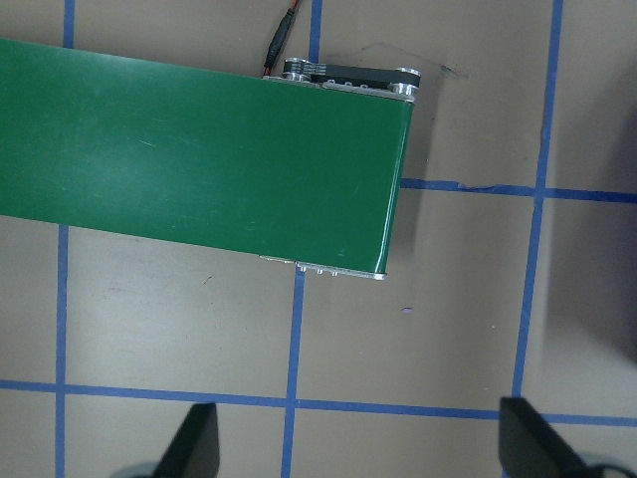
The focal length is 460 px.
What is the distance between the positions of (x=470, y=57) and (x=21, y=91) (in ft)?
1.38

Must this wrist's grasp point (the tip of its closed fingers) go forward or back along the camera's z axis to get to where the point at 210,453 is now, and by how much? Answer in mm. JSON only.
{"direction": "back", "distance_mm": 24}

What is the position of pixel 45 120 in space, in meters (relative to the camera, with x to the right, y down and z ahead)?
(-0.244, -0.100, 0.399)

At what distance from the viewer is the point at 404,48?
46.4cm

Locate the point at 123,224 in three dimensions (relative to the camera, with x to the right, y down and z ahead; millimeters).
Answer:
(-177, -10, 406)

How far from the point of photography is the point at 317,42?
461mm

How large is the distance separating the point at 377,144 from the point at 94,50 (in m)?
0.30

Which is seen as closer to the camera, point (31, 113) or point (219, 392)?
point (31, 113)

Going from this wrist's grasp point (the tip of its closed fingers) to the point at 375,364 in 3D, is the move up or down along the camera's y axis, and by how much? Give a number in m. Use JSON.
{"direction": "down", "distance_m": 0.079}

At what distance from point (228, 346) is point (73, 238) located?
197mm

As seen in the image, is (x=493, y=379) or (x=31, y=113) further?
(x=493, y=379)

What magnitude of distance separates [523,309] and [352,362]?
0.629 feet

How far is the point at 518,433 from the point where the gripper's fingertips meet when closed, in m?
0.05

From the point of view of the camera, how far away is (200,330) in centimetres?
49.1

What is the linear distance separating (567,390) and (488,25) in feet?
1.31

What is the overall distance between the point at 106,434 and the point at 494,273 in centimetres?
45.6

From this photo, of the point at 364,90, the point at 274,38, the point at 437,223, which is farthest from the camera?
the point at 437,223

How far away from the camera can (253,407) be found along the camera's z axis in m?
0.50

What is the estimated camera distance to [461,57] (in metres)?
0.47

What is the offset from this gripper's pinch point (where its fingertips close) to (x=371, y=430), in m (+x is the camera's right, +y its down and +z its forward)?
(0.041, 0.154, 0.346)

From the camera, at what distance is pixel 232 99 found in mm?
397

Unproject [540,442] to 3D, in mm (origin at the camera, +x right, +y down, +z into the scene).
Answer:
(55, 53, 117)

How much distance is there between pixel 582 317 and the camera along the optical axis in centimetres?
49.5

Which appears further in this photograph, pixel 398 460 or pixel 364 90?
pixel 398 460

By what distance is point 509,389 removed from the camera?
502 millimetres

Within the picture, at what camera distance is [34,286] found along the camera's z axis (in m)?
0.48

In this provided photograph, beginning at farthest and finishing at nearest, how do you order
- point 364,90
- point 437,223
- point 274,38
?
point 437,223 → point 274,38 → point 364,90
